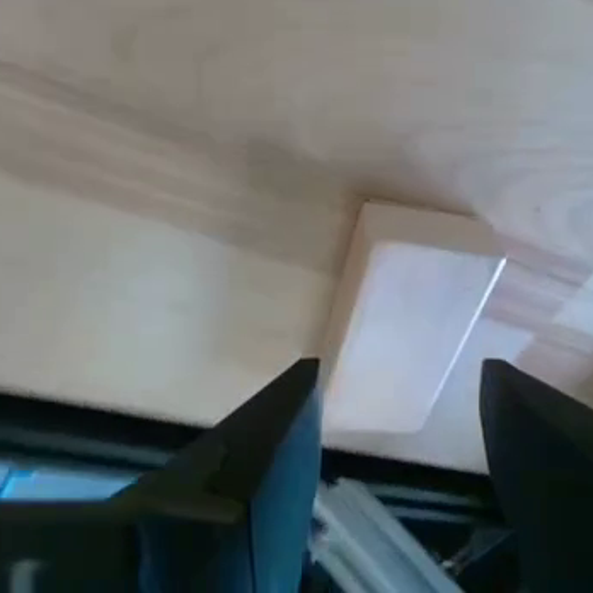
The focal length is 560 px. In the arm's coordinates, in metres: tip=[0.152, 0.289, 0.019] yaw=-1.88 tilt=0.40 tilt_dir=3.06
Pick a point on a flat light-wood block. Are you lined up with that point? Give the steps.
Flat light-wood block: pixel (411, 328)
Spot straight below the gripper: (394, 303)
Gap right in the picture ≈ 0.005 m
Gap up in the picture ≈ -0.008 m
Picture right, in the arm's axes = (cos(yaw), sin(yaw)) = (cos(-1.88), sin(-1.88)) = (-0.304, -0.953)
Picture up, in the arm's axes = (-sin(yaw), cos(yaw)) = (0.953, -0.304)
Move = gap right · picture right + gap up · picture up = 0.005 · (-0.304, -0.953) + (-0.008) · (0.953, -0.304) = (-0.009, -0.002) m
Target = tip + move = (0.152, 0.289) + (-0.009, -0.002) = (0.143, 0.287) m
Distance to move = √((-0.009)² + (-0.002)²) = 0.009 m
Lined up (within 0.02 m)? 0.009 < 0.02, so yes
